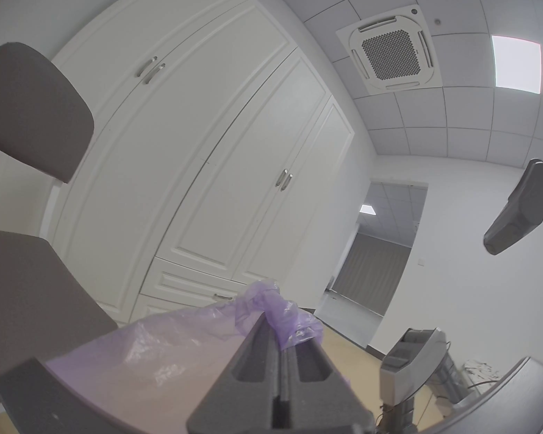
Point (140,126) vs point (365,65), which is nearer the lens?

Point (140,126).

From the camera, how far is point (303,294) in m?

2.25 m.

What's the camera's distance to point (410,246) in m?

5.00 m.

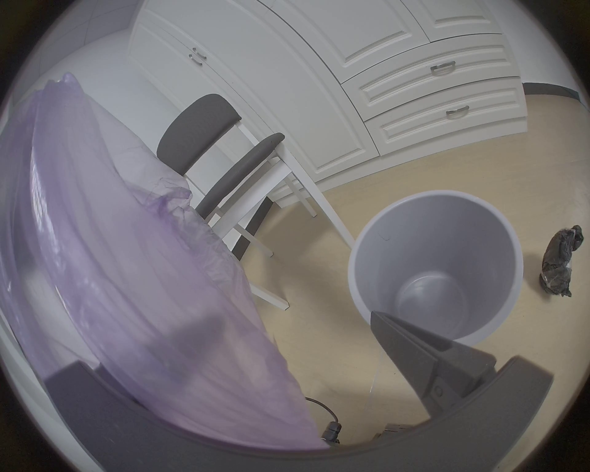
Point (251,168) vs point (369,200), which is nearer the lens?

Point (251,168).

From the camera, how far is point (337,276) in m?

0.52 m.

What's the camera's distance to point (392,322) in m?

0.07 m.

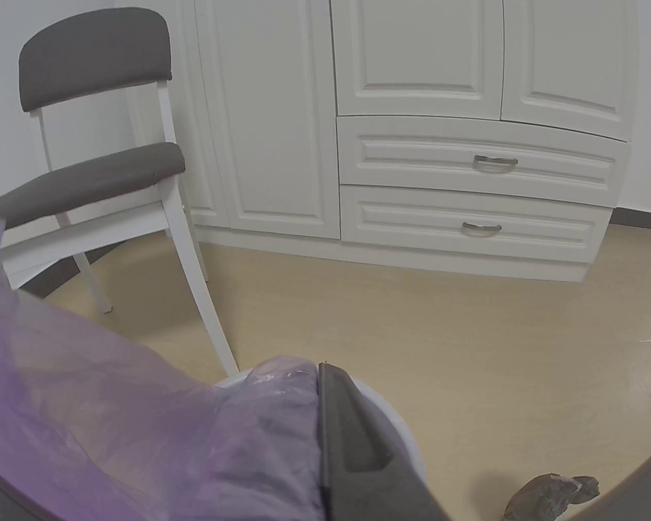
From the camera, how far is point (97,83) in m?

0.39 m.

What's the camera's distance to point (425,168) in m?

0.62 m.

